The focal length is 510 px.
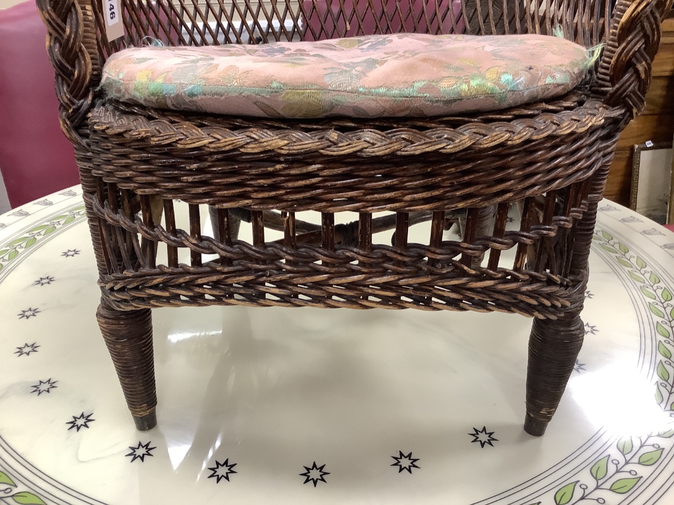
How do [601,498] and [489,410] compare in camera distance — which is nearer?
[601,498]

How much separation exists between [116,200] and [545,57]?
0.48 m

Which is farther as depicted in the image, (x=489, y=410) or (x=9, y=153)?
(x=9, y=153)

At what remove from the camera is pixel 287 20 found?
137 centimetres

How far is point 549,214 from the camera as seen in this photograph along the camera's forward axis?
0.53 metres

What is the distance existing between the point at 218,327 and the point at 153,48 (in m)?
0.49

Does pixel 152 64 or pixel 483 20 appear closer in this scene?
pixel 152 64

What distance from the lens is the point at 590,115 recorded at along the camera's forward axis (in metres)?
0.50

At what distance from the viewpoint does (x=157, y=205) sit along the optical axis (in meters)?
0.69

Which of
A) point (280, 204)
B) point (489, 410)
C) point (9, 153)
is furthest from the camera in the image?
point (9, 153)

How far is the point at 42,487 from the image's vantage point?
625 mm

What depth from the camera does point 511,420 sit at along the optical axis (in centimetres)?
72

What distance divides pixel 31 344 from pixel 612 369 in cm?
96

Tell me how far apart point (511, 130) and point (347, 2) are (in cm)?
89

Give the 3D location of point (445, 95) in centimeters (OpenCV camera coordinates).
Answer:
(10, -14, 47)

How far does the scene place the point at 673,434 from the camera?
0.68 m

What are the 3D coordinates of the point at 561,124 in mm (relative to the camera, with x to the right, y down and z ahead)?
(209, -119, 477)

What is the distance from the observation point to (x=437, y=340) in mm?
892

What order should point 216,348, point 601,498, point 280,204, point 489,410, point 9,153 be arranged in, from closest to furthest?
point 280,204 → point 601,498 → point 489,410 → point 216,348 → point 9,153

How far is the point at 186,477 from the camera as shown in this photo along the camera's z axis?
0.64 m

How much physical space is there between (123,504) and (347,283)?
0.38m

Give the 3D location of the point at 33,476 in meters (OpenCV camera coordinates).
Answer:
(-0.38, 0.28, 0.64)

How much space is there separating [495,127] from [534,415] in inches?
15.7
